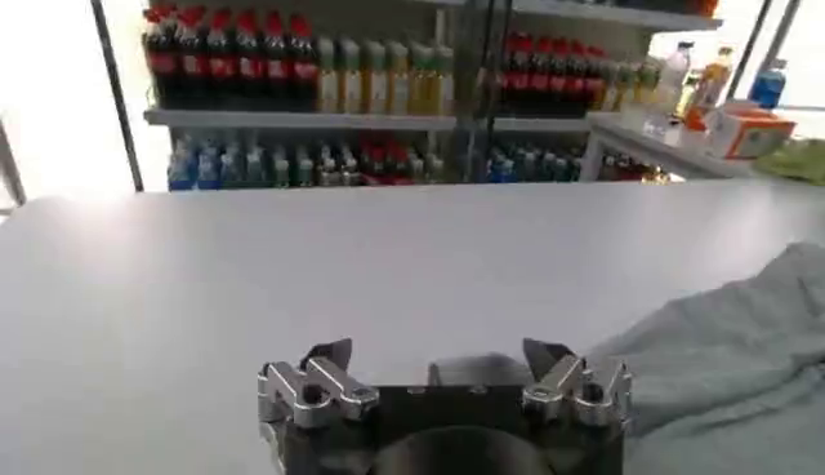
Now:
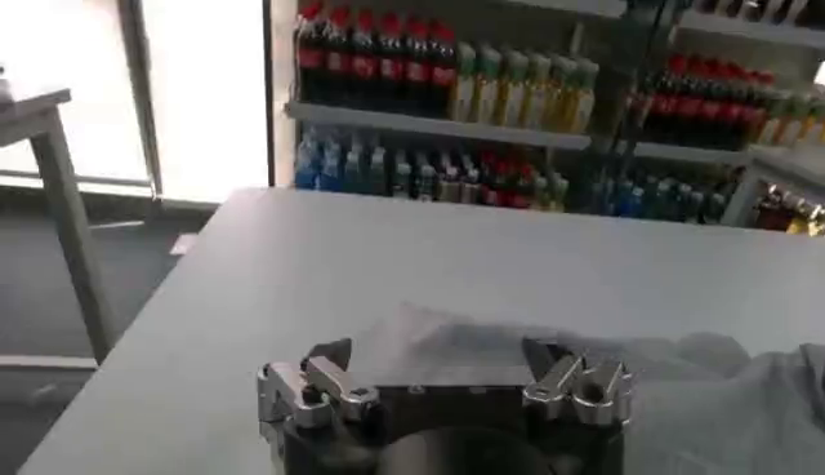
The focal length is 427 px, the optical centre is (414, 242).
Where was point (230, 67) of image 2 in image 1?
[90, 77]
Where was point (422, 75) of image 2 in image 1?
[283, 72]
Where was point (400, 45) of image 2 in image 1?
[256, 44]
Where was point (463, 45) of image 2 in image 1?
[321, 40]
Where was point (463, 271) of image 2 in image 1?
[253, 246]
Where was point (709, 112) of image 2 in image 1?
[557, 86]
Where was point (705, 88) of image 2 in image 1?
[550, 64]
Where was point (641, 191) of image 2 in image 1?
[511, 163]
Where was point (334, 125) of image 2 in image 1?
[205, 129]
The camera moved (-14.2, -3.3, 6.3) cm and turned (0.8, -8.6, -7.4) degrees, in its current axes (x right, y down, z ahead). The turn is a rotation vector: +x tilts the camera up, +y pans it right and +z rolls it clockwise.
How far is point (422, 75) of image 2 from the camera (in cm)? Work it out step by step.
Same point in image 1: (283, 72)
Lens distortion: small
Corrected for the turn = (283, 72) rotated by (-0.8, 8.6, 7.4) degrees = (372, 73)
Disparity in x = 372 - 422 = -50 px
Pixels from centre = 372 - 414 = -42 px
Depth = (focal length · move right - pixels from centre · move ahead) / disparity = (427 · (-14.2) - (-42) · 6.3) / (-50) = (-6063.4 - (-264.6)) / (-50) = -5798.8 / (-50) = 116.0 cm
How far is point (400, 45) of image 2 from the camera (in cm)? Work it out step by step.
Same point in image 1: (256, 44)
Lens distortion: small
Corrected for the turn = (256, 44) rotated by (-0.8, 8.6, 7.4) degrees = (351, 45)
Disparity in x = 351 - 400 = -49 px
Pixels from centre = 351 - 414 = -63 px
Depth = (focal length · move right - pixels from centre · move ahead) / disparity = (427 · (-14.2) - (-63) · 6.3) / (-49) = (-6063.4 - (-396.9)) / (-49) = -5666.5 / (-49) = 115.6 cm
